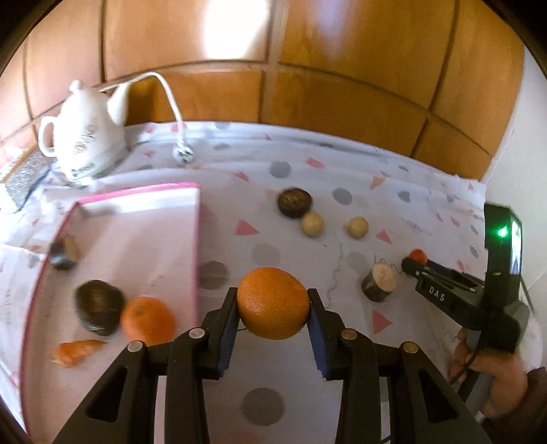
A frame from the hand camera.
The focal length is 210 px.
is pixel (285, 307) more distant from the lens than pixel (368, 137)
Return a boolean.
false
Is pixel (232, 178) nearer to the camera than pixel (317, 259), or the other way round?
pixel (317, 259)
how far pixel (247, 153) from pixel (317, 259)
Answer in millimetres. Leave out the unit.
226
Between pixel (319, 104) and pixel (393, 231), which is further from where the shot was taken?
pixel (319, 104)
Checking: how far is pixel (247, 153) from my camera right now (millimetres)? Leave out the unit.
336
How distant is pixel (393, 231) from pixel (232, 178) (millimetres)? Leave out the unit.
237
If you measured straight from pixel (285, 307) to pixel (319, 104) with a ruler, what would you get (millimetres)? Leave out the unit.
409
